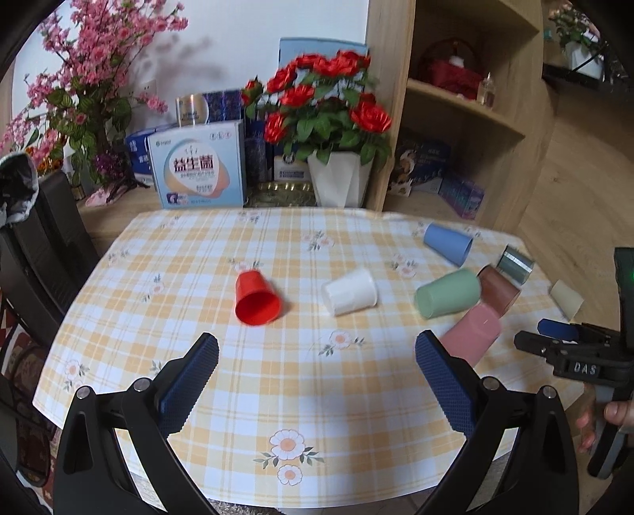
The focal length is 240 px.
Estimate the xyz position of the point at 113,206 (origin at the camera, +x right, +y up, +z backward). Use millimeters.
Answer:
(-753, 213, -661)

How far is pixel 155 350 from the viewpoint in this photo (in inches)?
11.19

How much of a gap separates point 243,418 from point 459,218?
2.725 ft

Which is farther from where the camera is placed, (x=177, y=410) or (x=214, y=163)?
(x=214, y=163)

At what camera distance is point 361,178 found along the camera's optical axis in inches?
21.63

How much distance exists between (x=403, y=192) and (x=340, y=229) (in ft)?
1.239

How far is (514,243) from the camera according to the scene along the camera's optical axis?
592 millimetres

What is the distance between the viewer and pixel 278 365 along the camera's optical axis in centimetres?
29.7

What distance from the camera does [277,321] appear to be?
352 mm

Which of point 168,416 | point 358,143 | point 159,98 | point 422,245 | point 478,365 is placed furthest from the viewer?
point 159,98

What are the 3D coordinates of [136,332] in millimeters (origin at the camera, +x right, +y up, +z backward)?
(-283, -110, -298)

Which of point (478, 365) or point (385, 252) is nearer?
point (478, 365)

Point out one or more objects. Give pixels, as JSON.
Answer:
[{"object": "red cup", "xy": [255, 299]}]

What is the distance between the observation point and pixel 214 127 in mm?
507

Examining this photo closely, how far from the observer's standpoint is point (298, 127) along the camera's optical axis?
399mm

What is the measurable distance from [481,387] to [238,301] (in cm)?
29.5

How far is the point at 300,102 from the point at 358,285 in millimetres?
331

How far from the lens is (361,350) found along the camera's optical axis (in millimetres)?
323
